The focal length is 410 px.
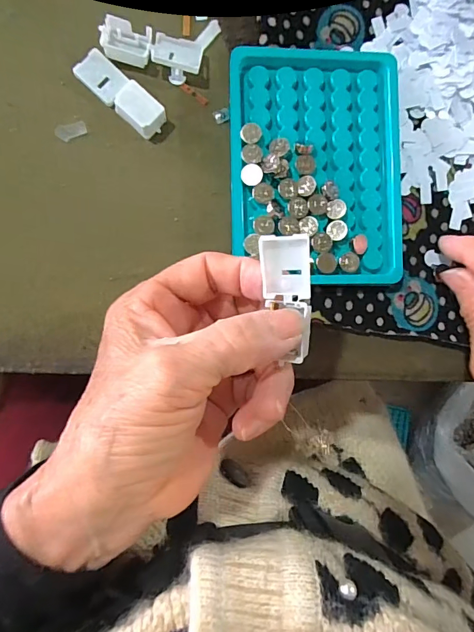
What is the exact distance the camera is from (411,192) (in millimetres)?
249

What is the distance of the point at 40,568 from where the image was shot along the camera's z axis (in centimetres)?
16.6

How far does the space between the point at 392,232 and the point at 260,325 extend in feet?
0.403

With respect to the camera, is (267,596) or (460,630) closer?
(267,596)

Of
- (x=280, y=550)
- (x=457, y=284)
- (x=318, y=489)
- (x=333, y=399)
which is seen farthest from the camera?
(x=333, y=399)

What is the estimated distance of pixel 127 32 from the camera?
0.233 metres

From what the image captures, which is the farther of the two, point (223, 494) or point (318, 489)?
point (318, 489)

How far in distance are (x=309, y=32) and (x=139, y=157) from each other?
12.5 cm

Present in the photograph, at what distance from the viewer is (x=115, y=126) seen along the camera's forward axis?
0.775ft

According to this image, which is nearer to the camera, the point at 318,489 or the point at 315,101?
the point at 315,101

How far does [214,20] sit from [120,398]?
9.01 inches

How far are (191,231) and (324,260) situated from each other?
3.07 inches

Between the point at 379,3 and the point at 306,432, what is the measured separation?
0.947ft

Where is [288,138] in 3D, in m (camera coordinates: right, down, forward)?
(0.029, -0.099, 0.231)

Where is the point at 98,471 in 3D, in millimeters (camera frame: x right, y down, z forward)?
(-49, 54, 145)

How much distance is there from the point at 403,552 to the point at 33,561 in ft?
0.754

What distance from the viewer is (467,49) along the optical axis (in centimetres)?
24.2

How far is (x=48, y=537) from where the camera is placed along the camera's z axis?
0.528ft

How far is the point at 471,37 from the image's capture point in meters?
0.243

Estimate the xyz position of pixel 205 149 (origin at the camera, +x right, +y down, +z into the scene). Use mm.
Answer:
(-18, -98, 242)

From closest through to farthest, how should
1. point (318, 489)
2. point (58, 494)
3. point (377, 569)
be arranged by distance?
point (58, 494)
point (377, 569)
point (318, 489)

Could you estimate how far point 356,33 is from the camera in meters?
0.246

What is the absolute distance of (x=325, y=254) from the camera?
0.228 metres
